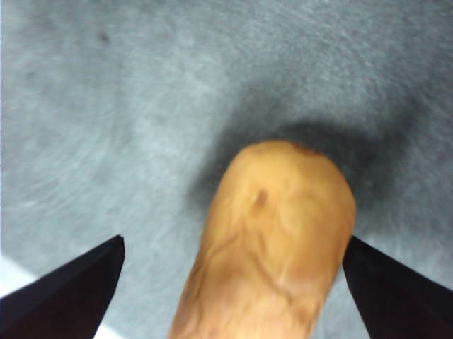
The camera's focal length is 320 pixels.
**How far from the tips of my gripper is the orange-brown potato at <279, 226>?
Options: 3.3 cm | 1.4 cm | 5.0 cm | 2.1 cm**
3.3 cm

